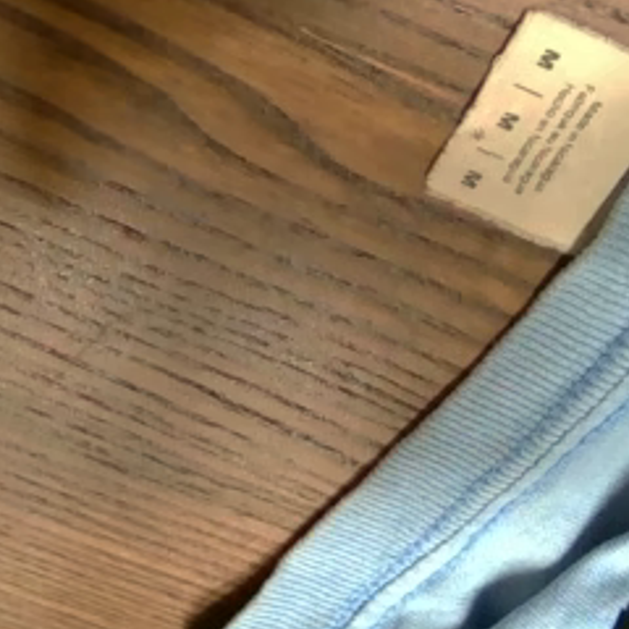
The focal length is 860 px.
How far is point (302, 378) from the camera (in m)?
0.14
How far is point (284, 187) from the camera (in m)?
0.12
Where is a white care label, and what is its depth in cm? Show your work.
Position in the image: (572, 98)
Edges: (500, 223), (607, 40)
Apparent span = √((607 - 500)² + (223 - 40)²) = 212 px
Physical span ≈ 2.6 cm
Distance = focal length × physical span / apparent span = 860 × 2.6 / 212 = 10.5 cm
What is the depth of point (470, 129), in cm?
11.1
